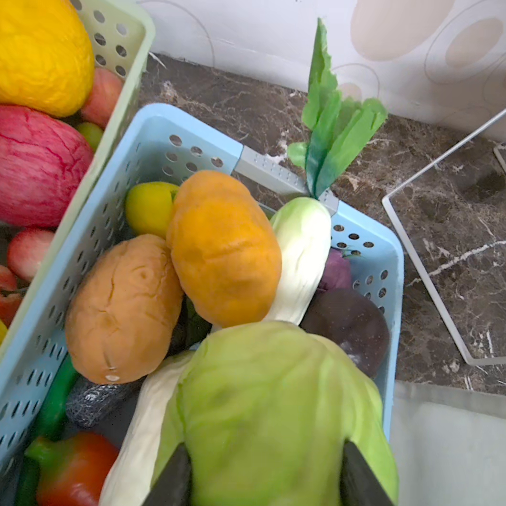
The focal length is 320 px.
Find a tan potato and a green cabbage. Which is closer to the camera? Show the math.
Tan potato: at (125, 306), depth ≈ 16.0 cm
Green cabbage: at (272, 400), depth ≈ 8.5 cm
Depths: 8.5 < 16.0
Closer to the camera: green cabbage
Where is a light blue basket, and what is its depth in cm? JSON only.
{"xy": [167, 146], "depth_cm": 21.8}
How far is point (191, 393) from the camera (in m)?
0.090
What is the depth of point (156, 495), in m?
0.073
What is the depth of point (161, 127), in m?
0.204
